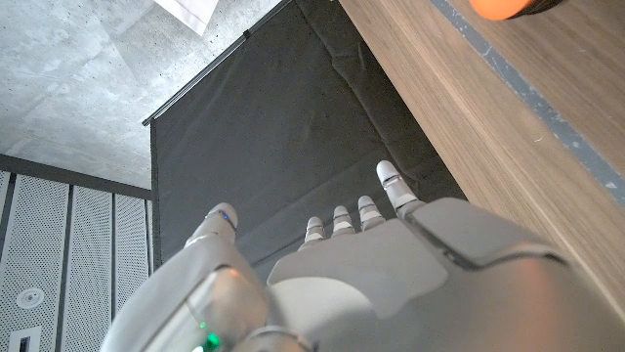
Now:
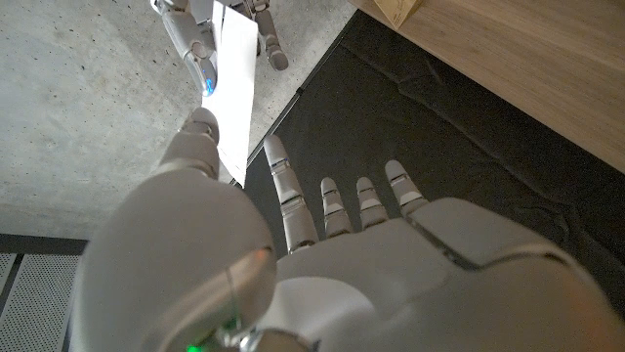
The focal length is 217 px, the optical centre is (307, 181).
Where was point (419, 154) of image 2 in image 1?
[332, 123]
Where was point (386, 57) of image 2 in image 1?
[329, 28]
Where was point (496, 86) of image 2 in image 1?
[395, 81]
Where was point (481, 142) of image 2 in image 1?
[377, 124]
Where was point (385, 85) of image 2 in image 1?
[322, 55]
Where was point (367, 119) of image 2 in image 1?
[300, 82]
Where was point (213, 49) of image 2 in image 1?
out of view
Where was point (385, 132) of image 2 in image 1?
[312, 98]
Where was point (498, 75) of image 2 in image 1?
[395, 71]
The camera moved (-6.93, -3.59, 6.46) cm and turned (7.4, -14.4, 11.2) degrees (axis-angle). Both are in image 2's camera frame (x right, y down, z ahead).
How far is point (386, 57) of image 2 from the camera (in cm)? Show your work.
In image 1: (329, 28)
Lens distortion: small, but non-square pixels can throw off triangulation
Depth by eye ≈ 65.1 cm
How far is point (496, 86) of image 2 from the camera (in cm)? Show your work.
In image 1: (395, 81)
Lens distortion: small, but non-square pixels can throw off triangulation
Depth by eye ≈ 41.6 cm
